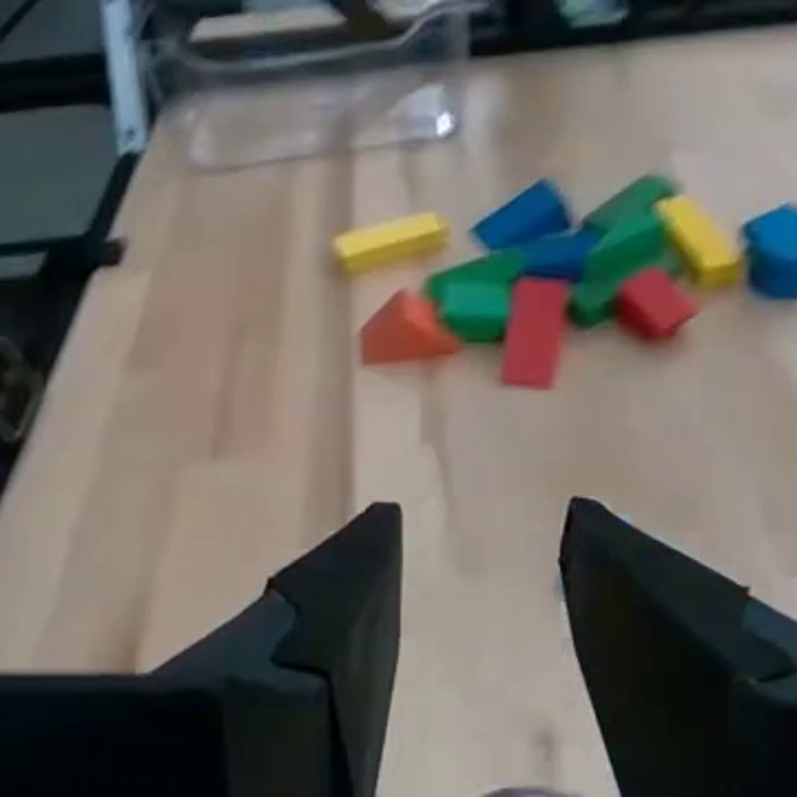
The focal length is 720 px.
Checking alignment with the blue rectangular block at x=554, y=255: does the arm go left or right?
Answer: right
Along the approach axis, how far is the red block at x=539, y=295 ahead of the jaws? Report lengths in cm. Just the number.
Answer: 30.9
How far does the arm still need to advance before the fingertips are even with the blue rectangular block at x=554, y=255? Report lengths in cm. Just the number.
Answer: 34.7
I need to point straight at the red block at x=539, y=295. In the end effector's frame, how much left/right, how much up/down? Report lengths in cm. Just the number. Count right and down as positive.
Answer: 5.3, 3.2
